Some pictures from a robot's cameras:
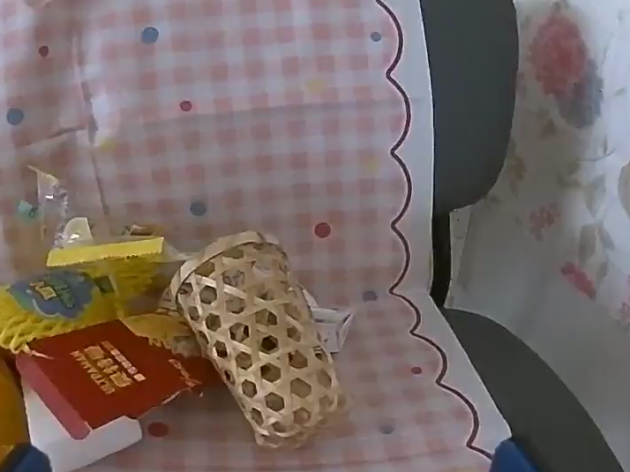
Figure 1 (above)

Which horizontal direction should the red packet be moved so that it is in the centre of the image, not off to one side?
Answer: right
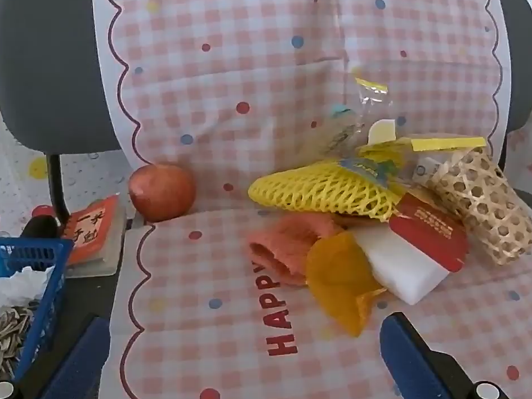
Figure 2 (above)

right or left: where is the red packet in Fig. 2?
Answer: right
